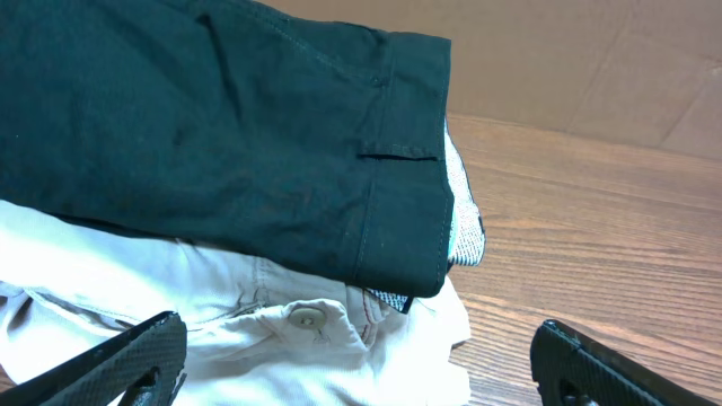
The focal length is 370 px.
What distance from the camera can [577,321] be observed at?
0.30m

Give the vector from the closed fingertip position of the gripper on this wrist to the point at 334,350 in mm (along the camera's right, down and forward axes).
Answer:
(-13, 37, 82)

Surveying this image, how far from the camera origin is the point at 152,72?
0.642 feet

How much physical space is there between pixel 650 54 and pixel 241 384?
62.7 cm

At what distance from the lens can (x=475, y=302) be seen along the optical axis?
0.988 ft

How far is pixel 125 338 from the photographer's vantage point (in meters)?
0.07

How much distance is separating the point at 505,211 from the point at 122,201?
1.196ft

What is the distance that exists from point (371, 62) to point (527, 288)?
0.757 ft

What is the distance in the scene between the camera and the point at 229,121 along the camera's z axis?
197 millimetres

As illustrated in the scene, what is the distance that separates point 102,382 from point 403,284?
0.11 m

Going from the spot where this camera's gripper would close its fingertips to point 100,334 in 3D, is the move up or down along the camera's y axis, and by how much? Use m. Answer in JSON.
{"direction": "down", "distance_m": 0.024}

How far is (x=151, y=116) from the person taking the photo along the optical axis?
0.557 feet

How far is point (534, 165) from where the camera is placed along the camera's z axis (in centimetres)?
49.0

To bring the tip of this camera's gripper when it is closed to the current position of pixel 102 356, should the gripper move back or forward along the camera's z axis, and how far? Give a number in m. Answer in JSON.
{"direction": "back", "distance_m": 0.028}

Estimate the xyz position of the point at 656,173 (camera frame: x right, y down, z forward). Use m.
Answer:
(0.415, -0.044, 0.513)

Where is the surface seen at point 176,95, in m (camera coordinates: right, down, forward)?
(-0.098, -0.057, 0.191)

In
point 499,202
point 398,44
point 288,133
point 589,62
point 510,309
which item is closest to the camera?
point 288,133

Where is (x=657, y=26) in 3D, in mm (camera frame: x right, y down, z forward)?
(386, -233, 475)

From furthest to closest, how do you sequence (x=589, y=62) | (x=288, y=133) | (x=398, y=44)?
(x=589, y=62) > (x=398, y=44) > (x=288, y=133)

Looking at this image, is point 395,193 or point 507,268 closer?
point 395,193

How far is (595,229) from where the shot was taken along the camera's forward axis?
15.61 inches

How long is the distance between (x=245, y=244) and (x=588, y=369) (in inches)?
4.52

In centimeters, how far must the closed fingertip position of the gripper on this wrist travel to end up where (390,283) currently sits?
5.7

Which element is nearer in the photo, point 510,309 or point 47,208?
point 47,208

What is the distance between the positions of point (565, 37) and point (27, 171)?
23.18 inches

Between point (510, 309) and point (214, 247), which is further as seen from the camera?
point (510, 309)

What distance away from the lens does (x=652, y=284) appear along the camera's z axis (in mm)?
341
